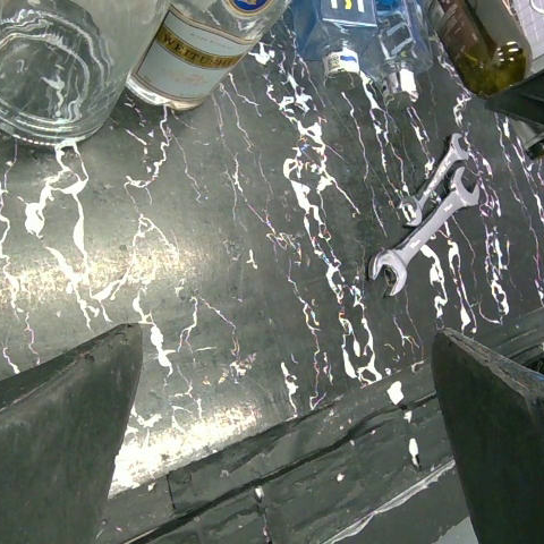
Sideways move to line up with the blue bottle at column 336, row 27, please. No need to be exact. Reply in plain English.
The lateral move that lines the hand up with the blue bottle at column 336, row 27 is 4 cm right.
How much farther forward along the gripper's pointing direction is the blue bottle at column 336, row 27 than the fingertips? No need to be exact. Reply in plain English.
Depth-wise, along the approach, the blue bottle at column 336, row 27 lies in front of the fingers by 35 cm.
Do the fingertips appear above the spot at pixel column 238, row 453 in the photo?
Yes.
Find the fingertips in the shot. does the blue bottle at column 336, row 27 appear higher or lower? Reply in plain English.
The blue bottle at column 336, row 27 is higher in the shot.
